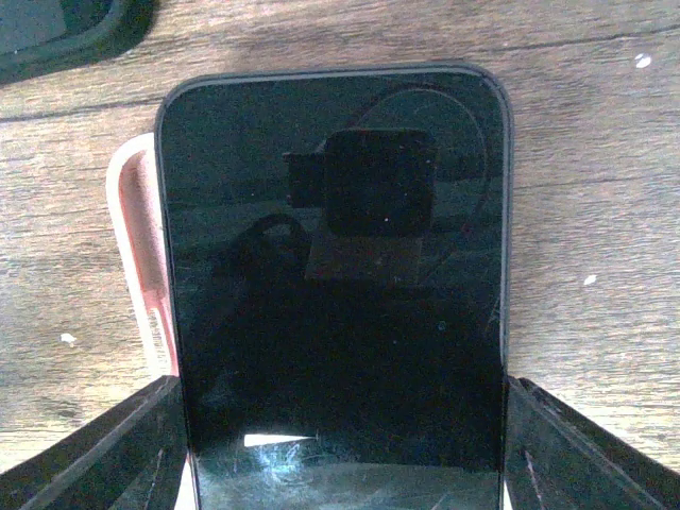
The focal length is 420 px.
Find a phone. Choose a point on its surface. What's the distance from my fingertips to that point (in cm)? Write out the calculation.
Where the fingertips would meet: at (344, 404), depth ≈ 9.5 cm
Phone: at (336, 201), depth ≈ 8.2 cm
Forward = object depth − fingertip depth = 8.2 − 9.5 = -1.3 cm
Right of the fingertips ≈ -0.2 cm
Down from the fingertips ≈ -4.5 cm
Straight-line distance = √(forward² + right² + down²) = √((-1.3)² + (-0.2)² + (-4.5)²) = 4.7 cm
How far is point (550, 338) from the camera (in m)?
0.107
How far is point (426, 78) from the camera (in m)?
0.078
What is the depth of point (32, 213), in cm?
11.6
